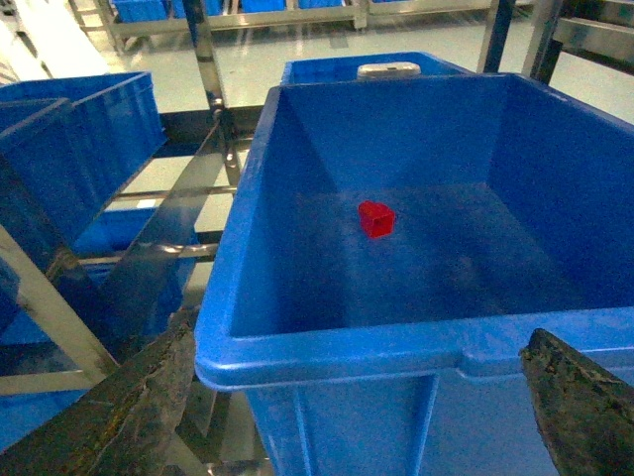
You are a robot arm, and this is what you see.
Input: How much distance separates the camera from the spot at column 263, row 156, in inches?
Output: About 13.5 inches
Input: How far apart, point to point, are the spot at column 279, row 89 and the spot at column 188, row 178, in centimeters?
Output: About 24.3 centimeters
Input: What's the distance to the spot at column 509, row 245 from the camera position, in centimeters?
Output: About 50.7 centimeters
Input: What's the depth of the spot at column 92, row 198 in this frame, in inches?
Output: About 24.4 inches
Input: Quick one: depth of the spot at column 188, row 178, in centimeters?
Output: About 68.5 centimeters
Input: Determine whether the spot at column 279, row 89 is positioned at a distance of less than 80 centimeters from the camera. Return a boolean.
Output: True
